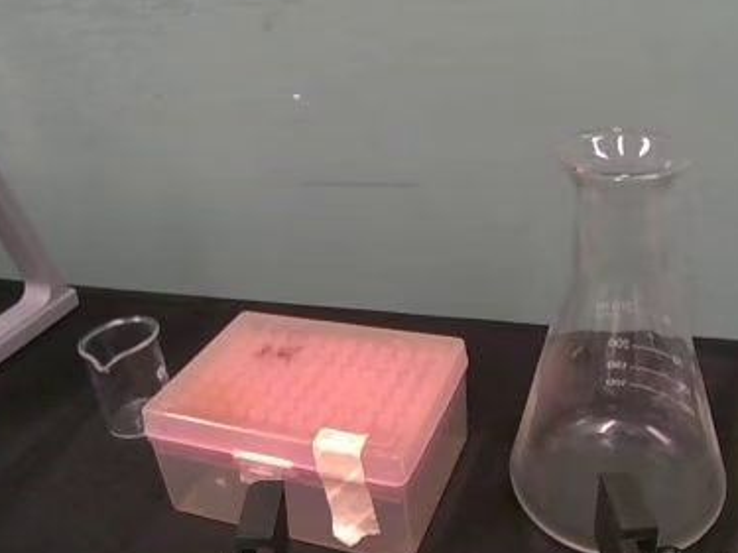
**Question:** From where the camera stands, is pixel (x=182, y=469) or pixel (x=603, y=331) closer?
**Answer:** pixel (x=603, y=331)

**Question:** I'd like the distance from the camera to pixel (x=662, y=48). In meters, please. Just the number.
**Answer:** 0.578

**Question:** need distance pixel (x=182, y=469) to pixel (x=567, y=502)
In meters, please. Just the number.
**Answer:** 0.155

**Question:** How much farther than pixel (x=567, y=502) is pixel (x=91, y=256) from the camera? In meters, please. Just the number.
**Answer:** 0.612

